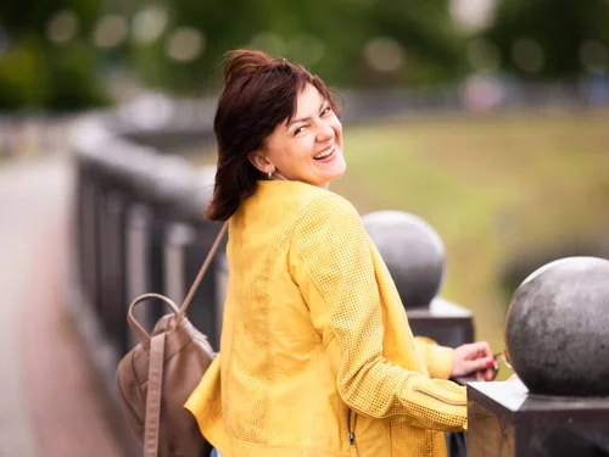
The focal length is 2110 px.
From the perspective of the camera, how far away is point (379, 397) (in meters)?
4.18

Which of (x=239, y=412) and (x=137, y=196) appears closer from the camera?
(x=239, y=412)

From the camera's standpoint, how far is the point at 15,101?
213ft

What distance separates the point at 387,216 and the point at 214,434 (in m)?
1.10

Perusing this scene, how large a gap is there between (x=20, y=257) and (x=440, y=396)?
803 inches

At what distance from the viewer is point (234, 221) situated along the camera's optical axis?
4694 millimetres

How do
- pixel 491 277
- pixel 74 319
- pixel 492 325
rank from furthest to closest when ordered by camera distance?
pixel 491 277, pixel 492 325, pixel 74 319

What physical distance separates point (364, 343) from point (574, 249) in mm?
43605

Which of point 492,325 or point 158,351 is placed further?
point 492,325

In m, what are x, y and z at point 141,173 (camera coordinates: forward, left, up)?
(11.52, 0.89, 0.30)

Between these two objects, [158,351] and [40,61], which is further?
[40,61]

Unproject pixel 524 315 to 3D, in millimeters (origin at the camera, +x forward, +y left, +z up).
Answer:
(3775, -394, -155)

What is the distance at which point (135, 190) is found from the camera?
11.8 m

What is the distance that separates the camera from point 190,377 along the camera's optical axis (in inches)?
201

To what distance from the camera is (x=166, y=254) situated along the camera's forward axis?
30.1ft

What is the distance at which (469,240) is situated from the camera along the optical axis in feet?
141

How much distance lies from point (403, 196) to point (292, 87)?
148ft

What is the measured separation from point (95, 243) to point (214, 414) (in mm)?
9839

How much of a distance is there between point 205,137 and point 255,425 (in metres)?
57.6

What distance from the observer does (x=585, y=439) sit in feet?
12.0

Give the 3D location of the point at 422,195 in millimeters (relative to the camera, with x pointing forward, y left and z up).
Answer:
(51343, -2865, 802)

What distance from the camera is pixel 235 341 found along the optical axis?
4662 millimetres

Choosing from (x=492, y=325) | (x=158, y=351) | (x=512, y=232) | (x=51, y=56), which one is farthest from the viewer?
(x=51, y=56)
